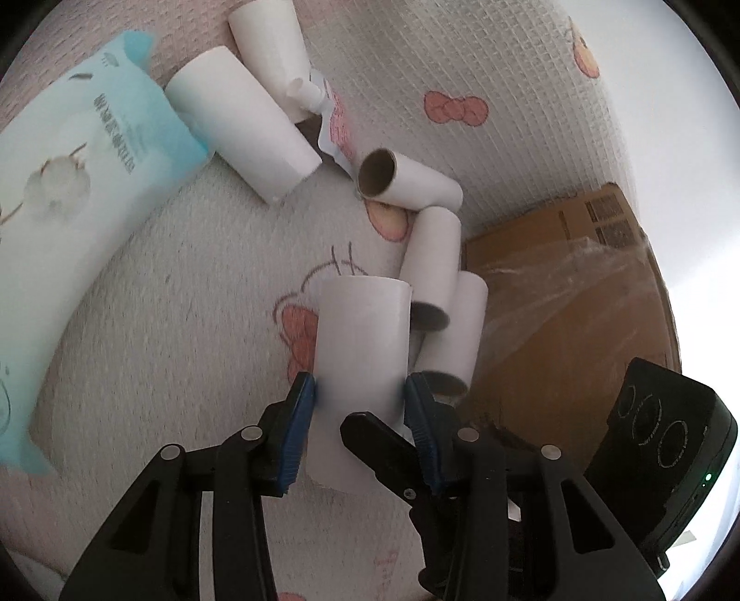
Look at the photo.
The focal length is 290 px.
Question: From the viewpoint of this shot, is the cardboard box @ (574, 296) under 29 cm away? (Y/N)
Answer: Y

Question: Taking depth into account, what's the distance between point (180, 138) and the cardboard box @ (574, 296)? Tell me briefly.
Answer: The vector from point (180, 138) to the cardboard box @ (574, 296) has a length of 27.7 cm.

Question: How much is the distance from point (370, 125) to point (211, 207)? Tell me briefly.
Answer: The direct distance between point (370, 125) and point (211, 207) works out to 16.8 cm.

